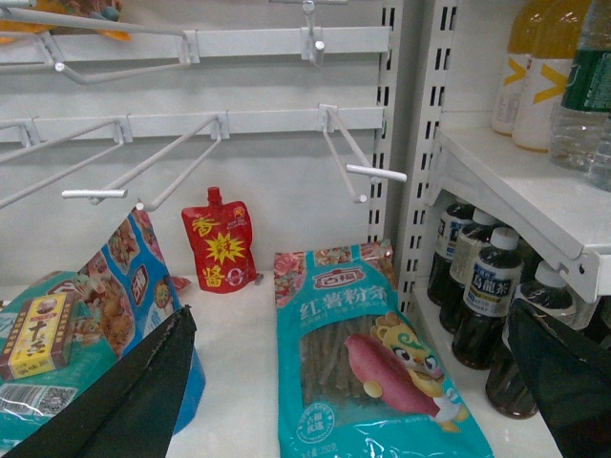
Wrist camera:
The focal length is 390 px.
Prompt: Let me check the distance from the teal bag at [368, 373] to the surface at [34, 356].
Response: 14.1 inches

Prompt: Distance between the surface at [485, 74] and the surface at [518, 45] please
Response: 2.7 inches

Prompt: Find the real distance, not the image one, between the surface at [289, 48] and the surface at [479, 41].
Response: 10.2 inches

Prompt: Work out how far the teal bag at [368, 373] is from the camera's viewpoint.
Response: 16.3 inches

